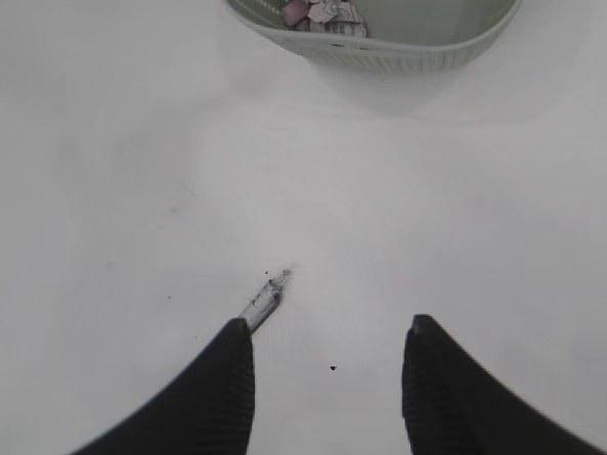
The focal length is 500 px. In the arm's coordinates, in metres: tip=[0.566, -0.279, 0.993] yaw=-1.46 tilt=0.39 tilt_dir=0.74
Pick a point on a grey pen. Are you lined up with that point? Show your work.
Grey pen: pixel (262, 306)
Going straight down, the gripper lands at: (393, 229)
Error right in the image ≈ -0.085 m
Error up in the image ≈ -0.052 m
Image right, in the arm's axes = (cos(yaw), sin(yaw)) = (cos(-1.46), sin(-1.46)) = (0.111, -0.994)
Image up, in the arm's axes = (-sin(yaw), cos(yaw)) = (0.994, 0.111)
Move = error right × image right + error up × image up = -0.085 × (0.111, -0.994) + (-0.052) × (0.994, 0.111) = (-0.061, 0.079) m
Goal = tip + move = (0.566, -0.279) + (-0.061, 0.079) = (0.505, -0.200) m
Distance to move = √((-0.061)² + 0.079²) = 0.100 m
Lined up (within 0.02 m)? 0.100 ≥ 0.02, so no
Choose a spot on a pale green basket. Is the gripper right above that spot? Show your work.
Pale green basket: pixel (417, 36)
Going straight down, the gripper lands at: (393, 229)
Error right in the image ≈ 0.011 m
Error up in the image ≈ 0.120 m
Image right, in the arm's axes = (cos(yaw), sin(yaw)) = (cos(-1.46), sin(-1.46)) = (0.111, -0.994)
Image up, in the arm's axes = (-sin(yaw), cos(yaw)) = (0.994, 0.111)
Move = error right × image right + error up × image up = 0.011 × (0.111, -0.994) + 0.120 × (0.994, 0.111) = (0.121, 0.002) m
Goal = tip + move = (0.566, -0.279) + (0.121, 0.002) = (0.687, -0.277) m
Distance to move = √(0.121² + 0.002²) = 0.121 m
Lined up (within 0.02 m)? 0.121 ≥ 0.02, so no
